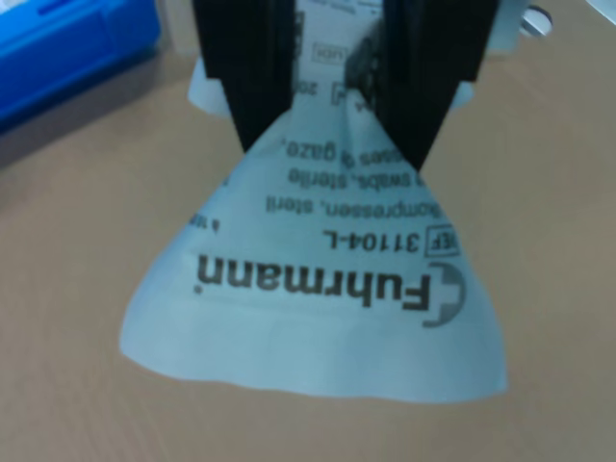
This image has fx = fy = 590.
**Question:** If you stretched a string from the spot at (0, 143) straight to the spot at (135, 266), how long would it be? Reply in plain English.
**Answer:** It comes to 11.0 cm.

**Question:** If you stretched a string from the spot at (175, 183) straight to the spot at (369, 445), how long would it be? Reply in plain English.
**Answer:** It comes to 15.9 cm.

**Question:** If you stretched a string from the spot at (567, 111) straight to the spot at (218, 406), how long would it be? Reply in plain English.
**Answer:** It comes to 23.5 cm.

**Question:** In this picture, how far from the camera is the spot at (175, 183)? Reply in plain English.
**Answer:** It's 30.7 cm away.

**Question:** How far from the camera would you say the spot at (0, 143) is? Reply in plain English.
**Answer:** 32.1 cm, roughly.

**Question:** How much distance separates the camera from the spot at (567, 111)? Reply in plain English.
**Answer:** Roughly 32.2 cm.

